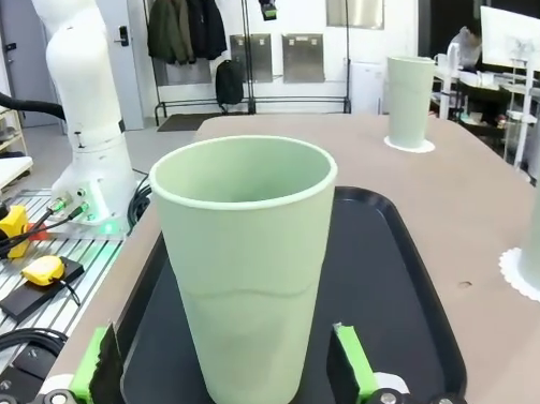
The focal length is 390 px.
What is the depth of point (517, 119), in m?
2.127
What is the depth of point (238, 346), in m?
0.192
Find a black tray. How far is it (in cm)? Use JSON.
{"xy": [376, 284], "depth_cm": 33.2}
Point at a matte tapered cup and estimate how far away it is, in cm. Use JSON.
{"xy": [268, 206], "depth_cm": 14.3}
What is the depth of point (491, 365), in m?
0.231
